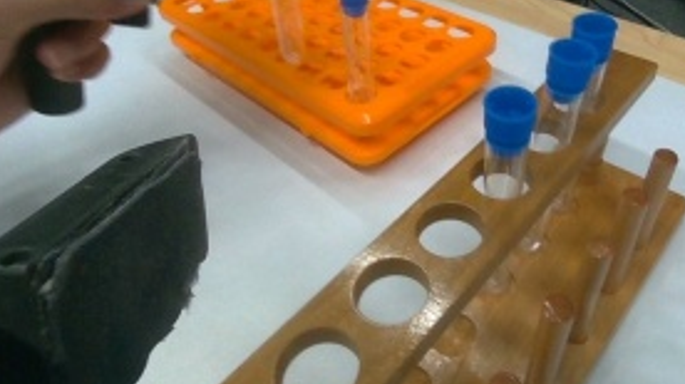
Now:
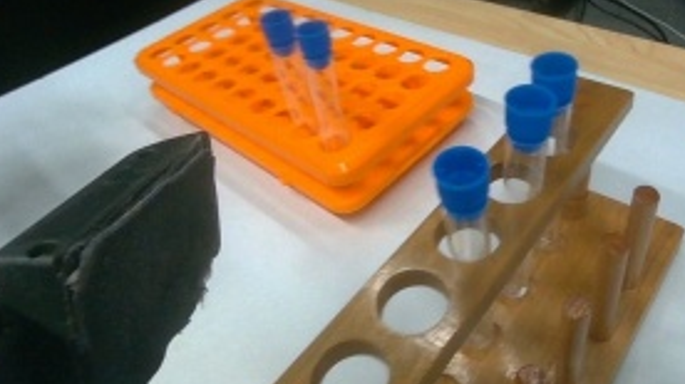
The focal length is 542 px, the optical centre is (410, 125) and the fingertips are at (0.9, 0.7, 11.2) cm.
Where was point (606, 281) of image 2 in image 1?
[626, 229]
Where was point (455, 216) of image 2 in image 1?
[498, 150]
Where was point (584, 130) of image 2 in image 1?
[610, 94]
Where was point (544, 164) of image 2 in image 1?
[576, 119]
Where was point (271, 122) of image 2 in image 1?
[295, 73]
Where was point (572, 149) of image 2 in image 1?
[598, 111]
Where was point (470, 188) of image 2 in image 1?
[518, 122]
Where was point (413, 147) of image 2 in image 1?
[432, 108]
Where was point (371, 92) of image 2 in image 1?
[394, 53]
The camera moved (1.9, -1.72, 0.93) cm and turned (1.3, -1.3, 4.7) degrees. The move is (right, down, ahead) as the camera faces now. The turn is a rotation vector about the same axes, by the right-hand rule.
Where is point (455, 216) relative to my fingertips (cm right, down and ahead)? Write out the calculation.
Same point in image 1: (498, 150)
Lens distortion: small
Corrected for the turn = (498, 150) rotated by (-1.3, 1.3, -4.7) degrees = (513, 155)
Shift in y = 155 − 216 = -61 px
Pixels from centre = 155 − 125 = 30 px
Depth = (focal length × move down − pixels from centre × move ahead) ÷ shift = (542 × (-1.72) − 30 × 0.93) ÷ (-61) = (-932.24 − 27.9) ÷ (-61) = -960.14 ÷ (-61) = 15.7 cm
Right of the camera = (x − centre x) × depth ÷ focal length = (455 − 410) × 15.7 ÷ 542 = 1.3 cm
Down from the camera = (y − centre y) × depth ÷ focal length = (216 − 125) × 15.7 ÷ 542 = 2.6 cm
Offset = (right, down, depth) − fingertips = (1.3, 2.6, 15.7) − (0.9, 0.7, 11.2) = (0.4, 1.9, 4.5) cm
Would the fingertips close on that exact spot? no
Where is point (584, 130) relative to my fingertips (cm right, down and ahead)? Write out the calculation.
Same point in image 1: (610, 94)
Lens distortion: small
Corrected for the turn = (610, 94) rotated by (-1.3, 1.3, -4.7) degrees = (621, 89)
Shift in y = 89 − 130 = -41 px
Pixels from centre = 89 − 125 = -36 px
Depth = (focal length × move down − pixels from centre × move ahead) ÷ shift = (542 × (-1.72) − (-36) × 0.93) ÷ (-41) = (-932.24 − (-33.48)) ÷ (-41) = -898.76 ÷ (-41) = 21.9 cm
Right of the camera = (x − centre x) × depth ÷ focal length = (584 − 410) × 21.9 ÷ 542 = 7.0 cm
Down from the camera = (y − centre y) × depth ÷ focal length = (130 − 125) × 21.9 ÷ 542 = 0.2 cm
Offset = (right, down, depth) − fingertips = (7.0, 0.2, 21.9) − (0.9, 0.7, 11.2) = (6.1, -0.5, 10.7) cm
Would the fingertips close on that exact spot? no
